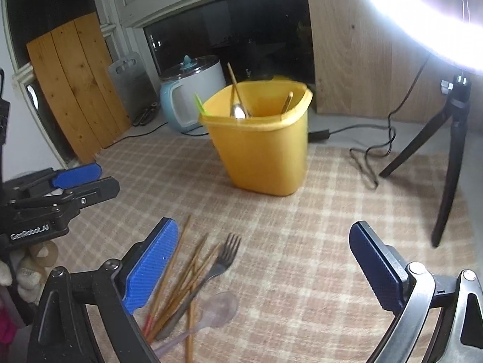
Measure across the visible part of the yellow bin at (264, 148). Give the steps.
Actual size ≈ 17.5 cm
Edges: (237, 187), (264, 80)
Apparent size = √((264 − 237)² + (187 − 80)²) = 110 px
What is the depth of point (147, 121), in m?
0.666
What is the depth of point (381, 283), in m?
0.068
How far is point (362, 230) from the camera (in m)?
0.094
